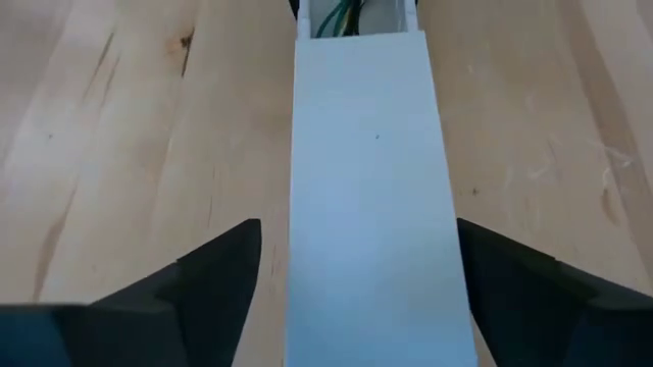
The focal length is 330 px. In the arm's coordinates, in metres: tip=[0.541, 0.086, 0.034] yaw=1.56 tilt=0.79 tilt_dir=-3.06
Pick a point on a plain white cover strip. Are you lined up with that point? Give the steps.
Plain white cover strip: at (378, 310)
Going straight down, the gripper lands at: (357, 240)
Error right in the image ≈ 0.005 m
Error up in the image ≈ -0.023 m
Image right, in the arm's axes = (cos(yaw), sin(yaw)) = (cos(1.56), sin(1.56)) = (0.011, 1.000)
Image up, in the arm's axes = (-sin(yaw), cos(yaw)) = (-1.000, 0.011)
Move = error right × image right + error up × image up = 0.005 × (0.011, 1.000) + (-0.023) × (-1.000, 0.011) = (0.023, 0.005) m
Target = tip + move = (0.541, 0.086) + (0.023, 0.005) = (0.564, 0.091) m
Distance to move = √(0.023² + 0.005²) = 0.024 m
Lined up (within 0.02 m)? 0.024 ≥ 0.02, so no
